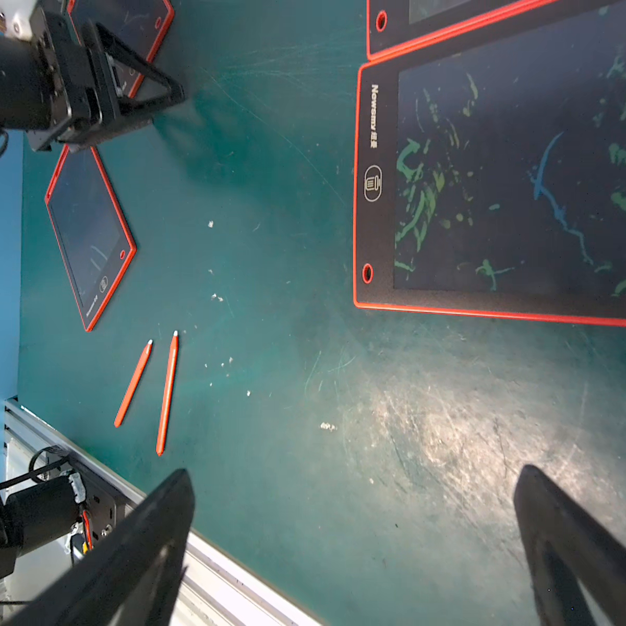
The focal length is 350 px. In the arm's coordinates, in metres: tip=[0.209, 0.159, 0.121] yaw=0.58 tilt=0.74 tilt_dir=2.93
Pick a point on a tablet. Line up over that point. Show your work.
Tablet: at (601, 157)
Going straight down, the gripper lands at: (470, 404)
Gap right in the image ≈ 0.060 m
Gap up in the image ≈ 0.113 m
Image right, in the arm's axes = (cos(yaw), sin(yaw)) = (cos(0.58), sin(0.58)) = (0.836, 0.548)
Image up, in the arm's axes = (-sin(yaw), cos(yaw)) = (-0.548, 0.836)
Move = gap right · image right + gap up · image up = 0.060 · (0.836, 0.548) + 0.113 · (-0.548, 0.836) = (-0.012, 0.127) m
New position = tip + move = (0.209, 0.159) + (-0.012, 0.127) = (0.197, 0.286) m
Distance to move = √((-0.012)² + 0.127²) = 0.128 m
Lined up to begin with (within 0.02 m)? 0.128 ≥ 0.02, so no
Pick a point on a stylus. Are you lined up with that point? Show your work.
Stylus: at (142, 361)
Going straight down, the gripper lands at: (470, 404)
Gap right in the image ≈ -0.331 m
Gap up in the image ≈ -0.003 m
Image right, in the arm's axes = (cos(yaw), sin(yaw)) = (cos(0.58), sin(0.58)) = (0.836, 0.548)
Image up, in the arm's axes = (-sin(yaw), cos(yaw)) = (-0.548, 0.836)
Move = gap right · image right + gap up · image up = -0.331 · (0.836, 0.548) + (-0.003) · (-0.548, 0.836) = (-0.275, -0.184) m
New position = tip + move = (0.209, 0.159) + (-0.275, -0.184) = (-0.066, -0.025) m
Distance to move = √((-0.275)² + (-0.184)²) = 0.331 m
Lined up (within 0.02 m)? 0.331 ≥ 0.02, so no
